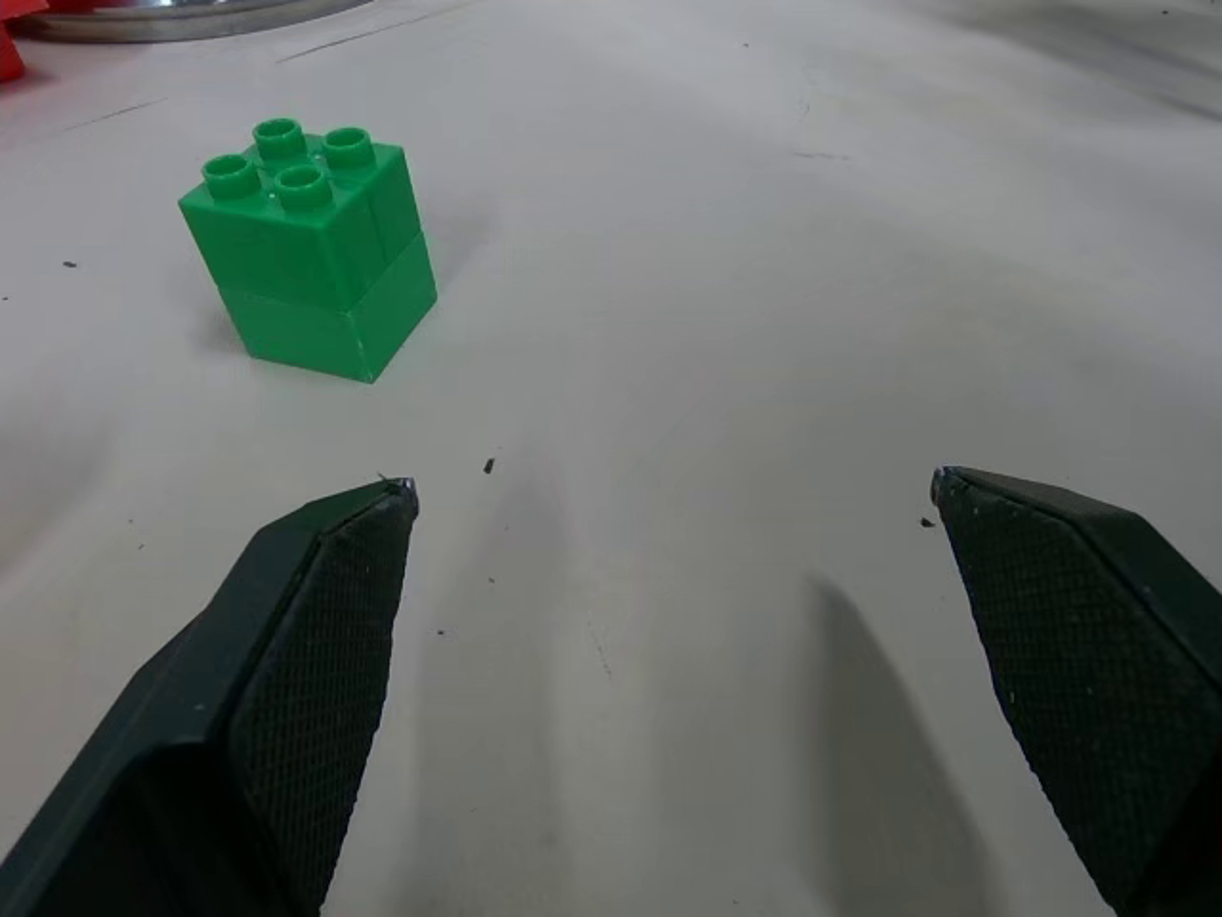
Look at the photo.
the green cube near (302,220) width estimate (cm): 4
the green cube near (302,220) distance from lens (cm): 14
